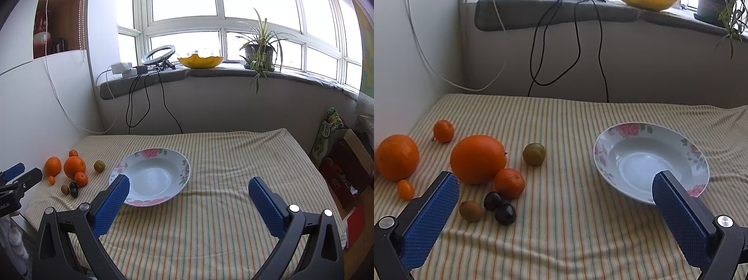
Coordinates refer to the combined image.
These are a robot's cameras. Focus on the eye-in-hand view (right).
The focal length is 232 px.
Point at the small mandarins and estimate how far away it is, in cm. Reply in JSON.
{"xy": [509, 182], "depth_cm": 26.1}
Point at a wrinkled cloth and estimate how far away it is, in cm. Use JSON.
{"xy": [561, 251], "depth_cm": 20.9}
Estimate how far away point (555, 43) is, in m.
0.565
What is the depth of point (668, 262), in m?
0.188
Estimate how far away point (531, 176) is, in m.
0.310
